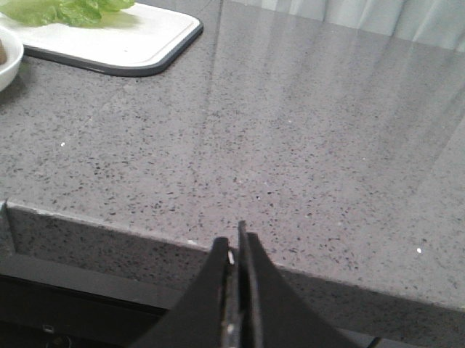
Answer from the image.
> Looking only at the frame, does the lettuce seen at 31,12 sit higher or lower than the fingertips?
higher
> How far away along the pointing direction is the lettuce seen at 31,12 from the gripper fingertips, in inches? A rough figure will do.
approx. 12 in
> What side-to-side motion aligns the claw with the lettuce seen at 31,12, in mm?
209 mm left
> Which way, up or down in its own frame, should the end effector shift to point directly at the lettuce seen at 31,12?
up
